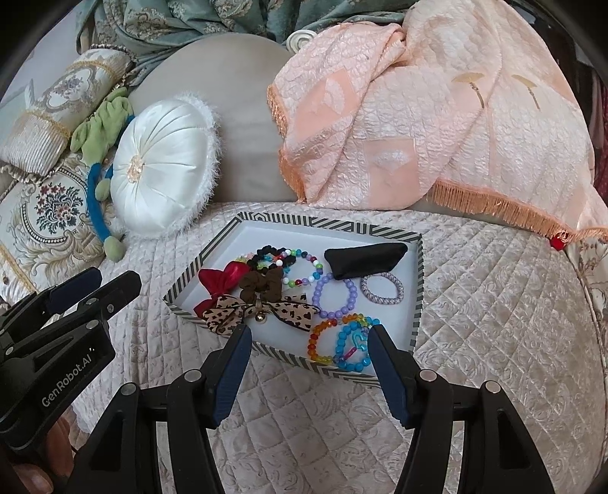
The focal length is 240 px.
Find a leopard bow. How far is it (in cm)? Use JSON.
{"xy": [231, 309], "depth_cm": 27.8}
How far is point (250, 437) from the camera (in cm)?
18.8
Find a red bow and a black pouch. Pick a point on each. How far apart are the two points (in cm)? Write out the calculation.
Red bow: at (218, 282), depth ~ 32.0 cm
Black pouch: at (376, 258), depth ~ 30.0 cm
Difference across the image ~ 22.1 cm
Depth difference = 32.0 - 30.0 = 2.0 cm
Distance = sqrt(difference across the image**2 + depth difference**2) = sqrt(22.1**2 + 2.0**2) = 22.2 cm
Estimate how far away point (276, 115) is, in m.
0.418
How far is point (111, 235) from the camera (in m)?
0.486
